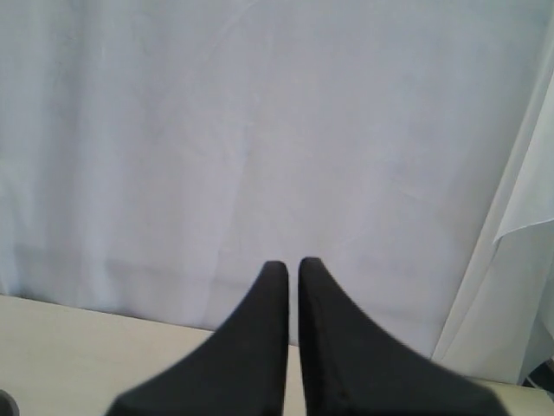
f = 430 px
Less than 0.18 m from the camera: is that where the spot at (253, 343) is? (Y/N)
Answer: Y
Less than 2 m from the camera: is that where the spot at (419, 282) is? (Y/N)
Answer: Y
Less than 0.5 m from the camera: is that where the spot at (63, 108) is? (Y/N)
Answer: N
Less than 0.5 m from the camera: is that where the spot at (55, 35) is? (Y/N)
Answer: N
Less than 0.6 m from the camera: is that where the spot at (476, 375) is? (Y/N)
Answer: N
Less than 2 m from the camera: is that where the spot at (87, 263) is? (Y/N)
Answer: Y
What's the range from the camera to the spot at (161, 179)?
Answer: roughly 0.821 m
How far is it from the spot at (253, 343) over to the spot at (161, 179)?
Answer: roughly 0.780 m
